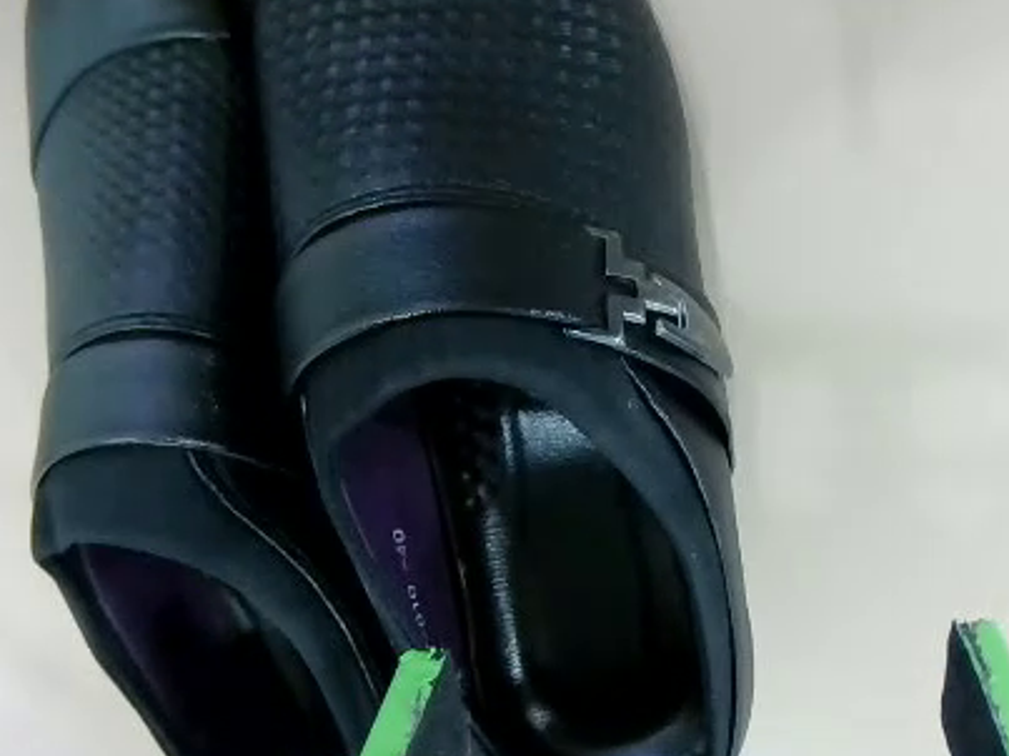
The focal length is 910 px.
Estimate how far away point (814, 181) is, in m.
0.223
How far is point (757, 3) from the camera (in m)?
0.213
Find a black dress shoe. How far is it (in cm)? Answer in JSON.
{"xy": [507, 361], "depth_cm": 13.7}
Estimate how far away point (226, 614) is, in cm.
18.0
